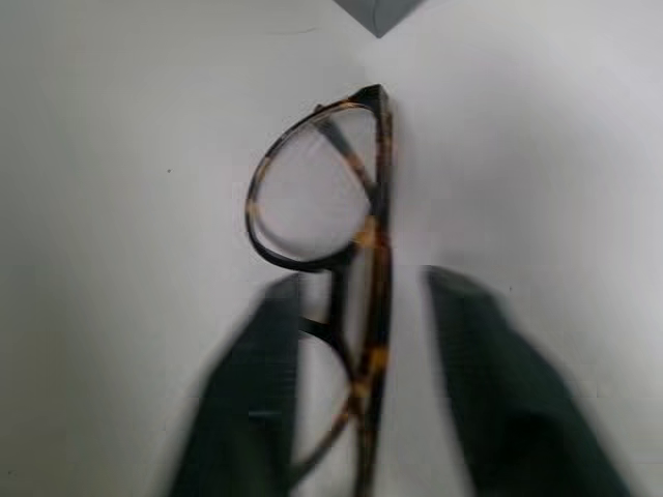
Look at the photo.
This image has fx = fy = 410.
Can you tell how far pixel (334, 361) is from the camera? ~108 mm
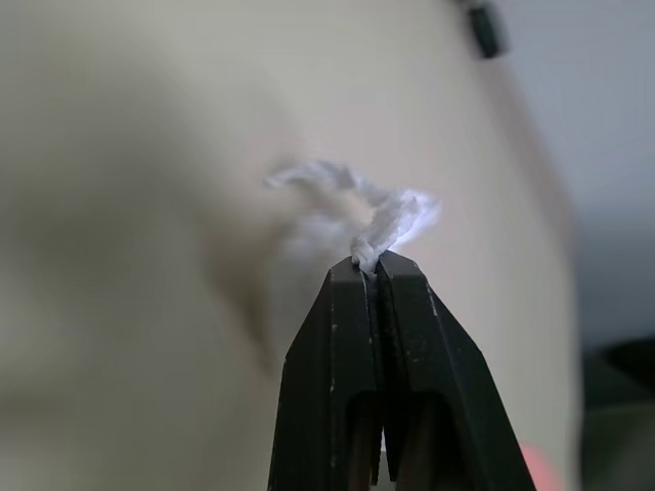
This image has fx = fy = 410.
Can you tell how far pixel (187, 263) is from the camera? ~113 mm
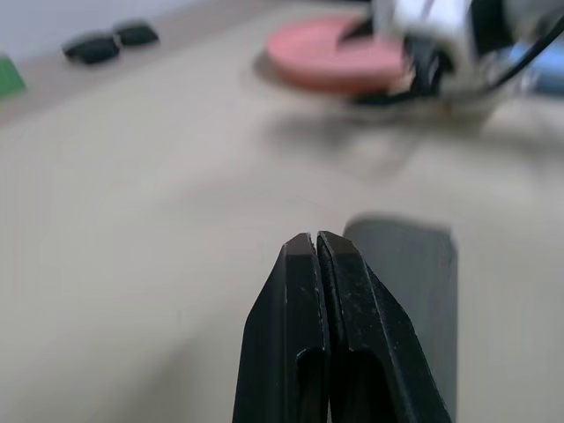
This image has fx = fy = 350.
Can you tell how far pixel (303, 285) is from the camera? ~69 mm
